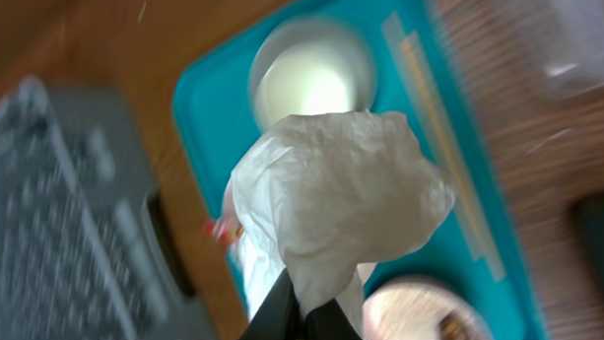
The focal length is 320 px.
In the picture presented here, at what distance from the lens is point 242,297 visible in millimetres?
420

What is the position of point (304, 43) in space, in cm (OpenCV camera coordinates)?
(0.3, -12.0, 30.3)

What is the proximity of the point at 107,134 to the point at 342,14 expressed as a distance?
0.33 m

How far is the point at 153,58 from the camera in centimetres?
41.8

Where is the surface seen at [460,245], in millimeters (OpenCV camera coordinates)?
(153, 73, 309)

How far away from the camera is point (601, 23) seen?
9.79 inches

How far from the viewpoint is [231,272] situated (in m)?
0.42

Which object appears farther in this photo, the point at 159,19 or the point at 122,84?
the point at 122,84

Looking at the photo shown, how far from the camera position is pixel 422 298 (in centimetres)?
31.7

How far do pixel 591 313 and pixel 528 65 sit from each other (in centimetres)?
22.2

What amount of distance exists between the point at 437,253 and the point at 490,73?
0.17 m

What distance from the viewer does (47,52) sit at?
49.5cm

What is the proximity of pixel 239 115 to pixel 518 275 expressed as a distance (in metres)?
0.33

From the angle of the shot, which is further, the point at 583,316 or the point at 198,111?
the point at 198,111

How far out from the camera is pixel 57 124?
0.36m

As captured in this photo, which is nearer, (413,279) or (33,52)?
(413,279)

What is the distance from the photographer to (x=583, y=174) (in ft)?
0.88

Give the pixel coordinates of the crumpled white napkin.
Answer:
(338,193)
